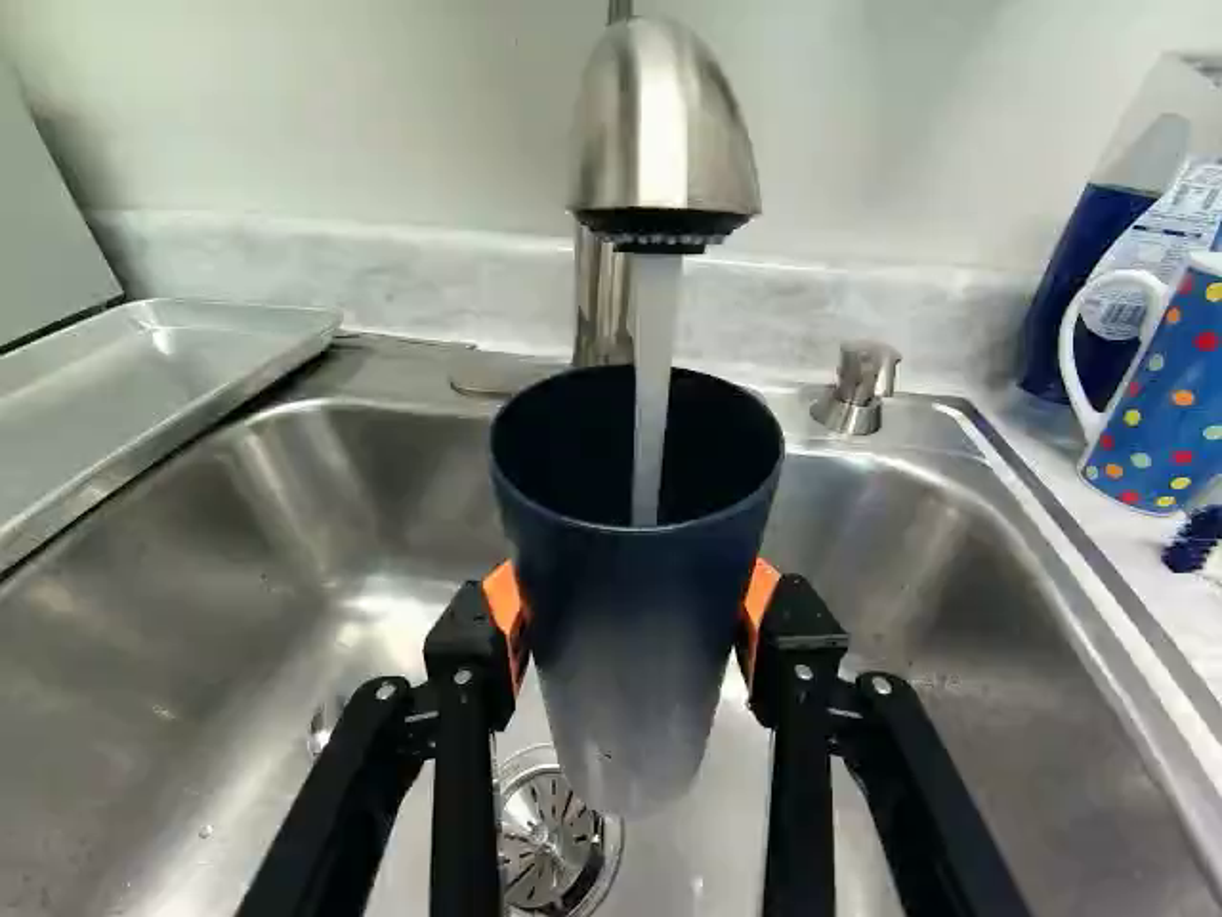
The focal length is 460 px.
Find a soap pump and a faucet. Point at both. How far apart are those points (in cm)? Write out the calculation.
Soap pump: pixel (863, 381), depth ≈ 33.0 cm
Faucet: pixel (665, 125), depth ≈ 10.6 cm
Gap across the image ≈ 16.3 cm
Depth gap = 33.0 − 10.6 = 22.4 cm
Total distance = √(gap across the image² + depth gap²) = √(16.3² + 22.4²) = 27.7 cm
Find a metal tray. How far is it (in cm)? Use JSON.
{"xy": [163, 392], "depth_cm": 35.1}
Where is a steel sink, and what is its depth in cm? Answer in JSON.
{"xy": [174, 631], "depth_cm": 29.0}
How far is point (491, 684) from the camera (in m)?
0.13
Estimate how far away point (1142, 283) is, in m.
0.27
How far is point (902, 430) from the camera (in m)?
0.35
